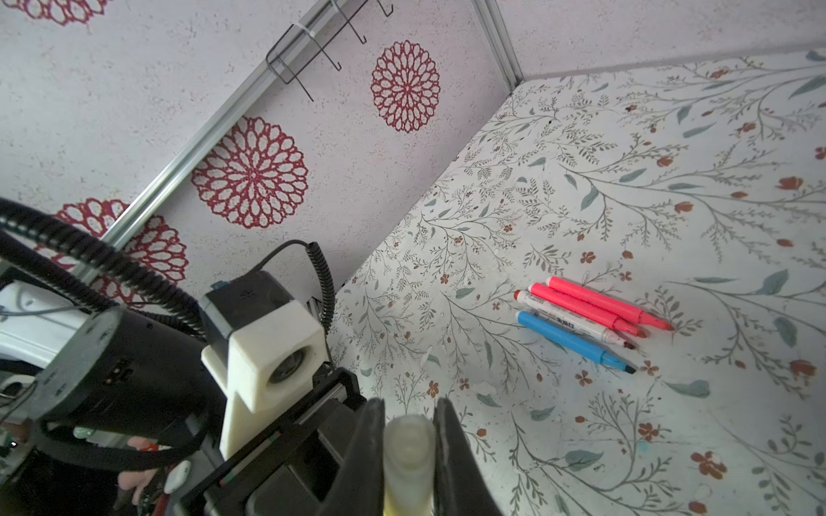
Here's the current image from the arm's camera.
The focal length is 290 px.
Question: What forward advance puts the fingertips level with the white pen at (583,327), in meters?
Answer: Moving straight along its axis, the tool tip reaches the level of the white pen at (583,327) after 0.171 meters.

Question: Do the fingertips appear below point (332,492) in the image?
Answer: No.

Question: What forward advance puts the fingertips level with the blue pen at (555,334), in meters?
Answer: Moving straight along its axis, the tool tip reaches the level of the blue pen at (555,334) after 0.179 meters.

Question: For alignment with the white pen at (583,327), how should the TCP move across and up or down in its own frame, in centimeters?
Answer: The alignment correction needed for the white pen at (583,327) in the gripper's own frame is 18.3 centimeters right and 11.3 centimeters down.

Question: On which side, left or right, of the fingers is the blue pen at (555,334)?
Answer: Horizontally, the blue pen at (555,334) is offset from the gripper to the right.

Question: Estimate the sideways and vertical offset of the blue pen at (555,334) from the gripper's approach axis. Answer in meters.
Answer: In the gripper's own frame, pointing the fingers straight at the blue pen at (555,334) calls for a shift of 0.161 meters right and 0.130 meters down.

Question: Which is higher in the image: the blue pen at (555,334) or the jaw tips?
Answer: The blue pen at (555,334) is higher in the image.

